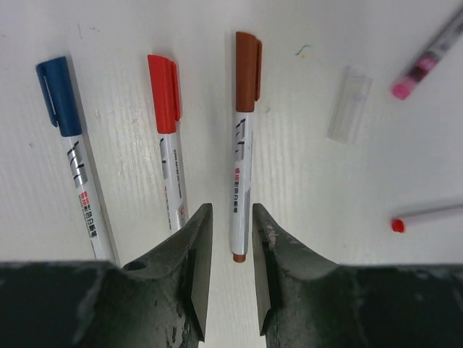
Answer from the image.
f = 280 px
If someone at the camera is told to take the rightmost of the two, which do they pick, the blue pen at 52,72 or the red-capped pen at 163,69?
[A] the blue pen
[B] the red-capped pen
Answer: B
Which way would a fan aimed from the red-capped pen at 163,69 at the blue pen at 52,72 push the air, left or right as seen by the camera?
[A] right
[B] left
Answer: B
